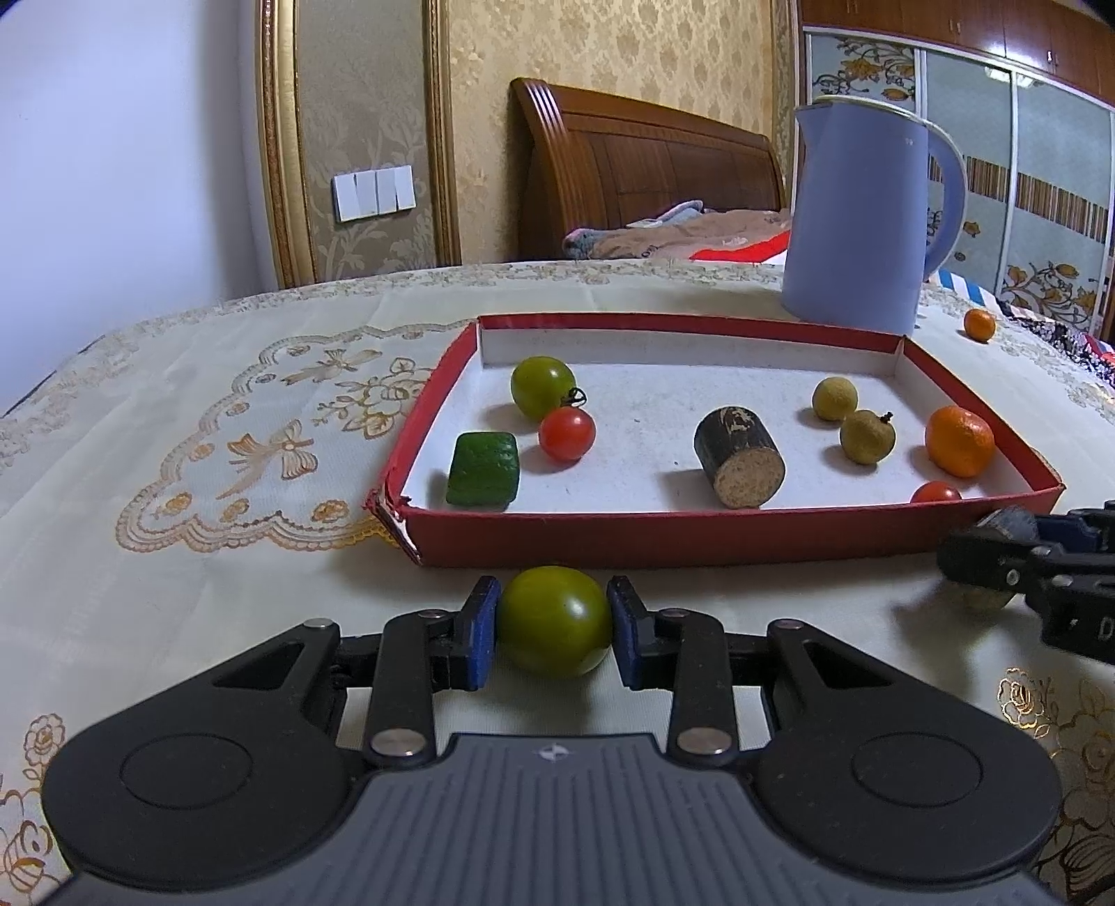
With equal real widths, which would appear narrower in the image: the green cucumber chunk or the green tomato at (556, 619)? The green cucumber chunk.
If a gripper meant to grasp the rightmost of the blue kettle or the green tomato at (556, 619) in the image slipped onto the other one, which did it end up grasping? The green tomato.
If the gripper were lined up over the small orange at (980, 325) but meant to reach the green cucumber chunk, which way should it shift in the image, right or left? Left.
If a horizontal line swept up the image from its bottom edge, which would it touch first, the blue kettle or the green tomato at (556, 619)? The green tomato.
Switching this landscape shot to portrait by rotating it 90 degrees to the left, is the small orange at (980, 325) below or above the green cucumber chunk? Above.
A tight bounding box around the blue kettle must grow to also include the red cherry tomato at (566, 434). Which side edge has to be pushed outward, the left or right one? Left.
